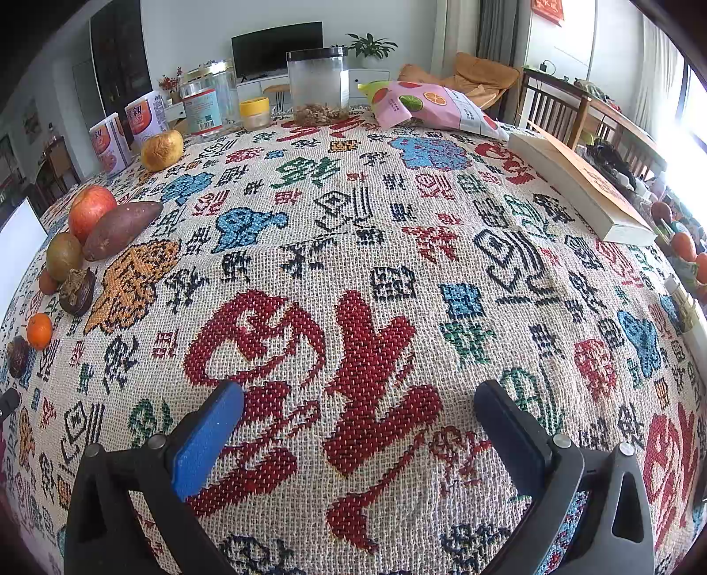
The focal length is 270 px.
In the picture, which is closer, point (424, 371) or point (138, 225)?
point (424, 371)

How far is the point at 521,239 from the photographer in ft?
0.545

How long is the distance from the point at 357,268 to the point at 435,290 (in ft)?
0.146

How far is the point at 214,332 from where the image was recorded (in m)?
0.130

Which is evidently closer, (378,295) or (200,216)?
(378,295)

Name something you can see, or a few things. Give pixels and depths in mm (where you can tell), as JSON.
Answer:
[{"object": "yellow lid", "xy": [254, 109], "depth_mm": 300}, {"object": "dark lid", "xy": [317, 54]}]

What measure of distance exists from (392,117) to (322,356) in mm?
305

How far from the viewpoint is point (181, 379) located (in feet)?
0.372

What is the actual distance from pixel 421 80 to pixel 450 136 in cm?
175.9

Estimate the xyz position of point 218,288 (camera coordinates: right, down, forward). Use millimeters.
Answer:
(-82, -10, 146)

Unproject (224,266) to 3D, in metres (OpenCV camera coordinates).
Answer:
(-0.083, -0.024, 0.154)

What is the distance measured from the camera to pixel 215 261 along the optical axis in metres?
0.158

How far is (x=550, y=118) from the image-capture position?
1.176 m

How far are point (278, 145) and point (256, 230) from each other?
173mm

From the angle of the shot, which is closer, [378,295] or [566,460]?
[566,460]

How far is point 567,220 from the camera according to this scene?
0.635 feet

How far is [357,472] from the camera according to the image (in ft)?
0.304

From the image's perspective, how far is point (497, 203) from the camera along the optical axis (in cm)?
19.4
